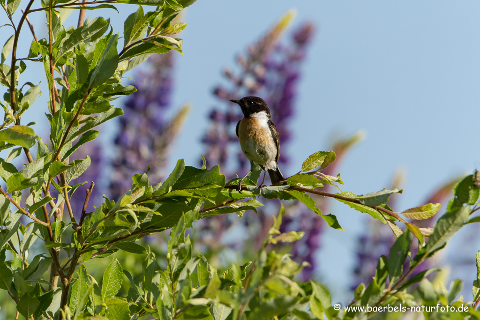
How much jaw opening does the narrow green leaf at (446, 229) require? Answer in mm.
Around 25 mm across.
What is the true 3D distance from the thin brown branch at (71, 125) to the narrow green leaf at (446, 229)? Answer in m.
roughly 0.488 m
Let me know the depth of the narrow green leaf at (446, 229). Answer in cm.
Looks like 73.4 cm.
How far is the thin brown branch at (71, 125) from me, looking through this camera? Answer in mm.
It's roughly 824 mm from the lens.
